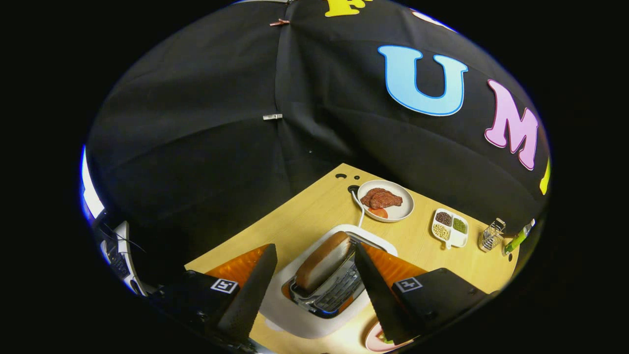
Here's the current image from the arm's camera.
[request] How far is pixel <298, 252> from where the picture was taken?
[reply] 35.5cm
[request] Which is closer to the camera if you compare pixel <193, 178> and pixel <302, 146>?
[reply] Pixel <193, 178>
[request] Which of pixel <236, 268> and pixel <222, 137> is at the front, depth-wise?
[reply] Pixel <236, 268>
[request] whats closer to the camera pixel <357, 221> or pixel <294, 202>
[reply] Pixel <357, 221>
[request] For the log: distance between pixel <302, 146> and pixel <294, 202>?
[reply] 43.3cm
